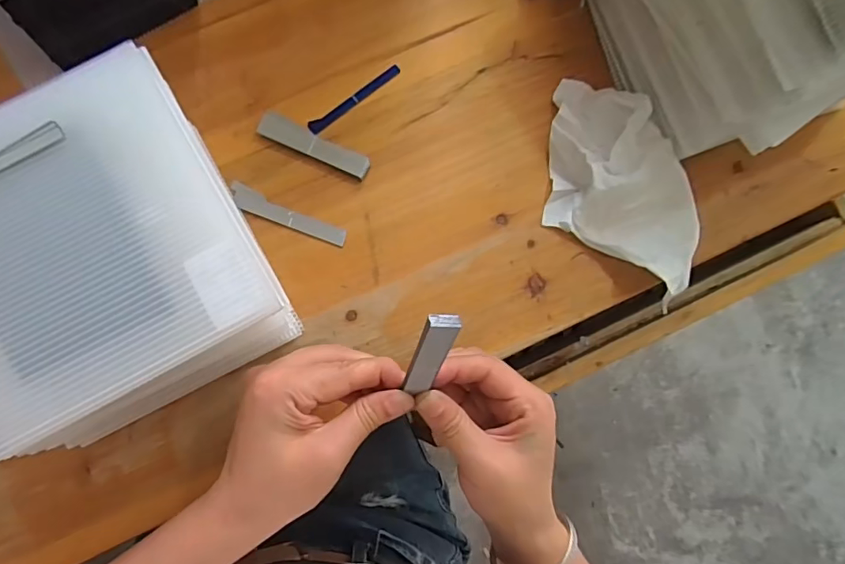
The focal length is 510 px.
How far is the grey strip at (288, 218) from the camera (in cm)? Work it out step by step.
Edge pixels: (230, 192), (344, 244)
True size ≈ 8.7 cm
Apparent size = √((344 − 230)² + (244 − 192)²) = 125 px
Depth = focal length × true size ÷ apparent size = 510 × 8.7 ÷ 125 = 35.5 cm
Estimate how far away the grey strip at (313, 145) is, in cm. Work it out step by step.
Edge pixels: (260, 120), (368, 169)
True size ≈ 8.3 cm
Apparent size = √((368 − 260)² + (169 − 120)²) = 119 px
Depth = focal length × true size ÷ apparent size = 510 × 8.3 ÷ 119 = 35.6 cm
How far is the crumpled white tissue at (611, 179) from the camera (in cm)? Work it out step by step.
Edge pixels: (565, 79), (665, 308)
True size ≈ 17.6 cm
Apparent size = √((665 − 565)² + (308 − 79)²) = 250 px
Depth = focal length × true size ÷ apparent size = 510 × 17.6 ÷ 250 = 35.9 cm
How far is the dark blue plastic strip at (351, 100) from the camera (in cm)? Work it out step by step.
Edge pixels: (309, 130), (400, 69)
True size ≈ 8.0 cm
Apparent size = √((400 − 309)² + (130 − 69)²) = 110 px
Depth = focal length × true size ÷ apparent size = 510 × 8.0 ÷ 110 = 37.1 cm
